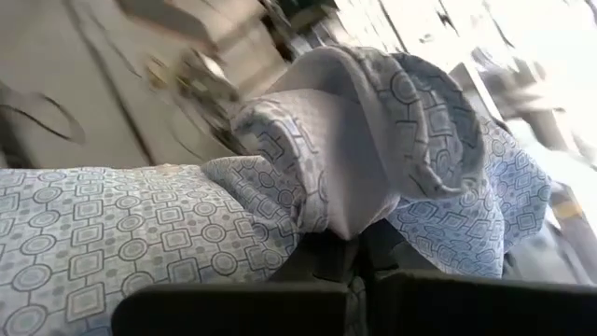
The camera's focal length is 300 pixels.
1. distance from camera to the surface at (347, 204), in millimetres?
91 millimeters
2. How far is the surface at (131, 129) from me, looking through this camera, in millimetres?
2073 millimeters
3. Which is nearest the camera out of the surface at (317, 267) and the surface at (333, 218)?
the surface at (317, 267)
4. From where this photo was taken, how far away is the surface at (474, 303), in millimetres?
35 millimeters
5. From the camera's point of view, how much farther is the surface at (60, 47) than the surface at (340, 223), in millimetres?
1794 millimeters
